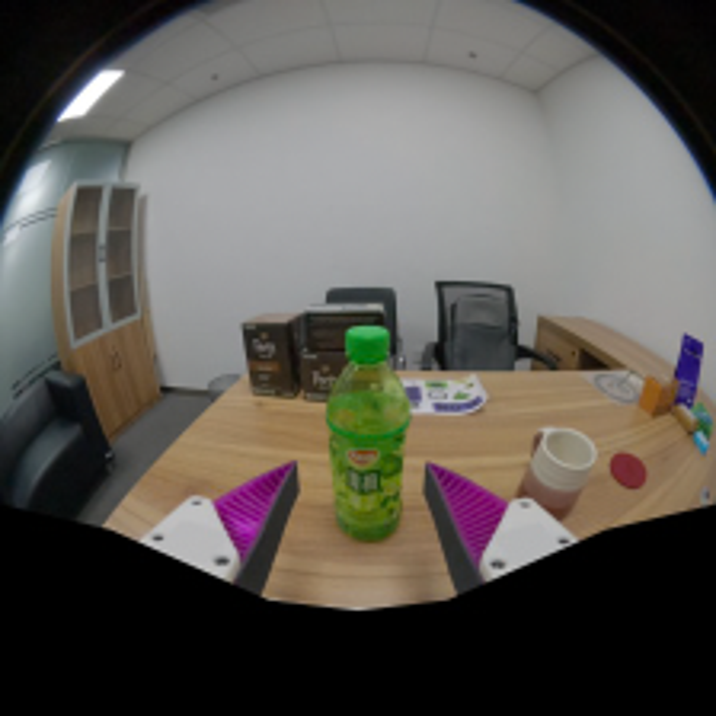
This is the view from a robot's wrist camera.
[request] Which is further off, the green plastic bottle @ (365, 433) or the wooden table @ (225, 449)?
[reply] The wooden table
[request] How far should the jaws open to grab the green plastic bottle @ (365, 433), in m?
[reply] 0.053 meters
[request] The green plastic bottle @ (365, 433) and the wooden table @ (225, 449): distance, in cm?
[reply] 32.5 centimeters
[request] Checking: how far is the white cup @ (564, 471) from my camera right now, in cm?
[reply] 18.8 centimeters
